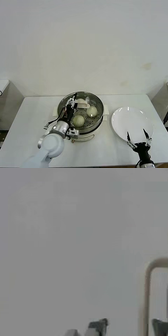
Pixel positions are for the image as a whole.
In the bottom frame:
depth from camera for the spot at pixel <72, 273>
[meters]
approx. 0.534 m
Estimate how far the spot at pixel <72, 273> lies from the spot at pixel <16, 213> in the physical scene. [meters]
approx. 0.186 m
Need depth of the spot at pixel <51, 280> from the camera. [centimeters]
approx. 53.9 cm
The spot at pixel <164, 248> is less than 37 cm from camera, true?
no
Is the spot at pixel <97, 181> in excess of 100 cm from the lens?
no
